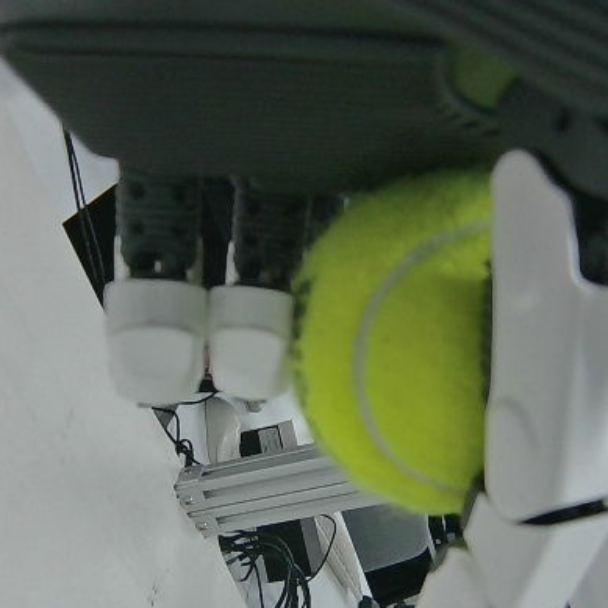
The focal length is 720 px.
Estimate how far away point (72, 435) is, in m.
0.555
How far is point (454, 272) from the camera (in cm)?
10.3
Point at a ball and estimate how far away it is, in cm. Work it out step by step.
Position in the image: (397, 343)
Opposite edges: (382, 497), (397, 182)
Apparent size = √((397 - 382)² + (497 - 182)²) = 315 px
Physical size ≈ 5.0 cm
Depth = focal length × physical size / apparent size = 720 × 5.0 / 315 = 11.4 cm
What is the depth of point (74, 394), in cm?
57.0
